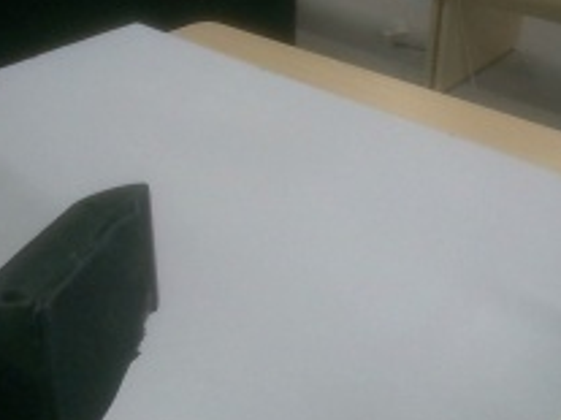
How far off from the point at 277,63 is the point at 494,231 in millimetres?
328

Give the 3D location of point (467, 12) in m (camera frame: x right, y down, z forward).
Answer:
(0.572, -0.604, 1.733)

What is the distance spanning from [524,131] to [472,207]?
14.9 centimetres

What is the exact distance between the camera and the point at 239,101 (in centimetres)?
50.0

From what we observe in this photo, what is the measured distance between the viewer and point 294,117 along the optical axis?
0.474 m

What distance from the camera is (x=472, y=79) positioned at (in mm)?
1938

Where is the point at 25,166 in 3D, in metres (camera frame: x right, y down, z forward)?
(-0.180, -0.031, 0.431)

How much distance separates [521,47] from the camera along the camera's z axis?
1995mm

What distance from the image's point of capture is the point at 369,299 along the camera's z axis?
312 mm

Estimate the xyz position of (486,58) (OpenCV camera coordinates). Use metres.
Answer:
(0.696, -0.512, 1.919)

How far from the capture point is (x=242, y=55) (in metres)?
0.621

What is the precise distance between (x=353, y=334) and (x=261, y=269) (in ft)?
0.226

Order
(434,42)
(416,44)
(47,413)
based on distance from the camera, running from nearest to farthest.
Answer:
(47,413) → (434,42) → (416,44)

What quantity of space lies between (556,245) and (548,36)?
1835 mm

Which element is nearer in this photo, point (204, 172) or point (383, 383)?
point (383, 383)

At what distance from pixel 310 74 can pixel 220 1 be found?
3.706ft

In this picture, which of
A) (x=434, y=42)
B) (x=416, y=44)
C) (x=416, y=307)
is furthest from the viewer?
(x=416, y=44)

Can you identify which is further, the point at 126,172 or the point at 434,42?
the point at 434,42

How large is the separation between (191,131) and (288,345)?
0.225 m

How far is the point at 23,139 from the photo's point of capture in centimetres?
46.3

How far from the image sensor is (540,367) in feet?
0.887

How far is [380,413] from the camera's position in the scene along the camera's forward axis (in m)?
0.258

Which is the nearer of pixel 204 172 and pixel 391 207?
pixel 391 207
